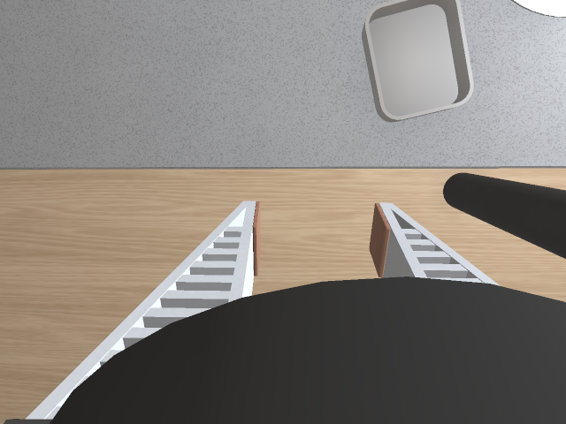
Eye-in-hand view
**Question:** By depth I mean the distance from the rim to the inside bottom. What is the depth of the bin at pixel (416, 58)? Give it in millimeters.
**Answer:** 28

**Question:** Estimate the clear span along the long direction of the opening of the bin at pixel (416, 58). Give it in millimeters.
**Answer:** 83

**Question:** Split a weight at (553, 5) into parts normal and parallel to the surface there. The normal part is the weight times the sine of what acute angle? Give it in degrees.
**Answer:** 67

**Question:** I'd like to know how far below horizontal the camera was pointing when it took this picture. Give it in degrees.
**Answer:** 80

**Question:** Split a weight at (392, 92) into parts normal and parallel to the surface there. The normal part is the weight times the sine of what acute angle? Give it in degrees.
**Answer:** 90

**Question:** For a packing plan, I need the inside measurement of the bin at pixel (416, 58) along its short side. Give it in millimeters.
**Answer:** 66

